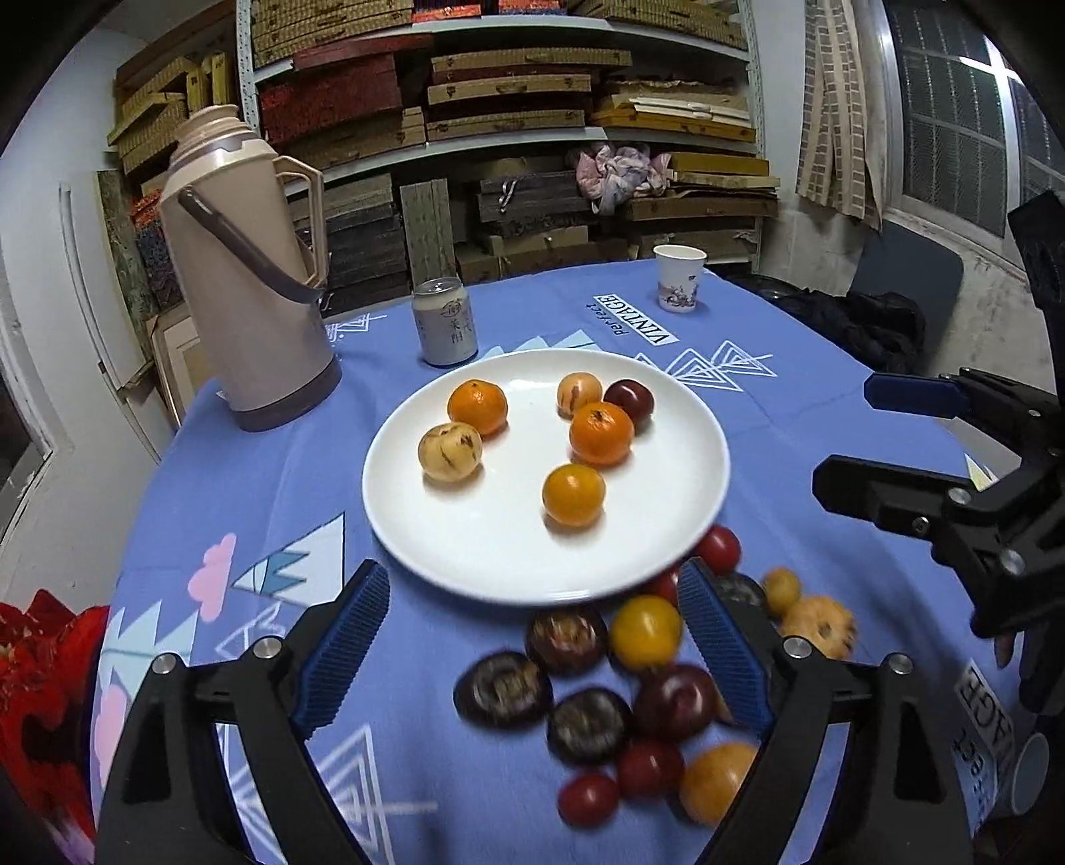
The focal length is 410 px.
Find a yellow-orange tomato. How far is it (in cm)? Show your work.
Pixel: (600, 430)
Endpoints: (571, 424), (631, 443)
Size in the image = √((631 − 571)² + (443 − 424)²) = 63 px
Actual size ≈ 4.4 cm
Depth = focal length × actual size / size in the image = 410 × 4.4 / 63 = 28.6 cm
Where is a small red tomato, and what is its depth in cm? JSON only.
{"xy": [590, 797], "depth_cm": 12.5}
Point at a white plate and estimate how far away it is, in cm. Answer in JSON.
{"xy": [478, 539], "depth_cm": 25.7}
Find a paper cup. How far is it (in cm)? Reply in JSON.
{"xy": [678, 262], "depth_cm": 46.9}
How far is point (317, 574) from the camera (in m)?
0.250
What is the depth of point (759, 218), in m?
1.369
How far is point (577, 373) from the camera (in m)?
0.341
